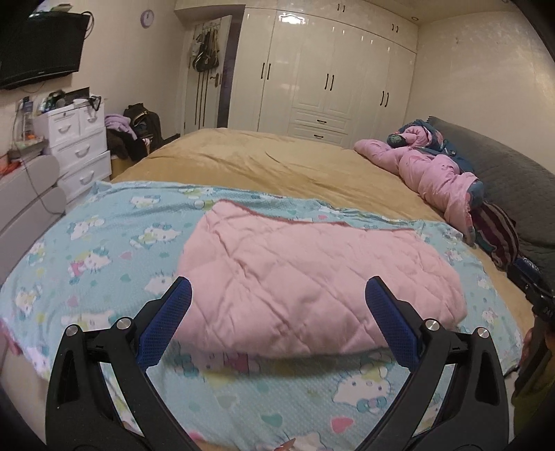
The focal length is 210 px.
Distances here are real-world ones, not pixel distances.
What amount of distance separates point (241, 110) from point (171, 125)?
1.234 m

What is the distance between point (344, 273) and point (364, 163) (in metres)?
1.335

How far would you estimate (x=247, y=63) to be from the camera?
2064 mm

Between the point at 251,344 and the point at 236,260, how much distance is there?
126 millimetres

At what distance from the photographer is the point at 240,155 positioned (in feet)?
3.432

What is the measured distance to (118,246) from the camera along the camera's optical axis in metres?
0.382

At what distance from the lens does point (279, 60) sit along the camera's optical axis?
2.050 m

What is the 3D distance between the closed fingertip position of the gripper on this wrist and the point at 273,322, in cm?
13.7

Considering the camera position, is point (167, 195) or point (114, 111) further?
point (114, 111)

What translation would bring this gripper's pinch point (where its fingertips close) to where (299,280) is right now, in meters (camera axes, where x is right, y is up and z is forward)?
(0.030, -0.046, 0.149)

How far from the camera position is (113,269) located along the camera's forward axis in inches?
12.97

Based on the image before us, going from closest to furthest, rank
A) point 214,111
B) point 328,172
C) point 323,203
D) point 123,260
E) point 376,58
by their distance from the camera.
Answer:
point 123,260, point 323,203, point 328,172, point 376,58, point 214,111

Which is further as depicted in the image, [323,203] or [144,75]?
[144,75]

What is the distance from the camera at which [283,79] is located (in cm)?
219.3

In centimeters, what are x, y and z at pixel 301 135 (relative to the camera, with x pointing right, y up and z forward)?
(31.3, 111.2, 259.1)

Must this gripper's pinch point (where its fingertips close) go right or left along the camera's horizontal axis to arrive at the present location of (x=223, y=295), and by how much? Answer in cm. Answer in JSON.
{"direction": "left", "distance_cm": 6.6}

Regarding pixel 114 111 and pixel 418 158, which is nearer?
pixel 418 158

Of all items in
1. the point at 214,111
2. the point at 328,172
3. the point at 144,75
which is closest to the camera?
the point at 328,172

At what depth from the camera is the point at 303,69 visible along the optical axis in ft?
6.943

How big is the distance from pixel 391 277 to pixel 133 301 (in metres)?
0.444

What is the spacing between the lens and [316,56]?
200.3 centimetres

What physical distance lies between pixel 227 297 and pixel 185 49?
3.606 meters

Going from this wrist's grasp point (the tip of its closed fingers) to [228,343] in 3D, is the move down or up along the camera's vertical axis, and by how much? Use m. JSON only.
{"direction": "down", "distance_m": 0.111}

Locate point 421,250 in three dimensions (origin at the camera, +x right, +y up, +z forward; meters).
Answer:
(0.341, -0.070, 0.417)

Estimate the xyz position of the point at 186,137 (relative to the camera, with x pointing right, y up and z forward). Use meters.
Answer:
(-0.606, 0.563, 1.262)

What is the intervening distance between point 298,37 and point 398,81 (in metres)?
1.436

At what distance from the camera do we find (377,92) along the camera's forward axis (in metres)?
2.212
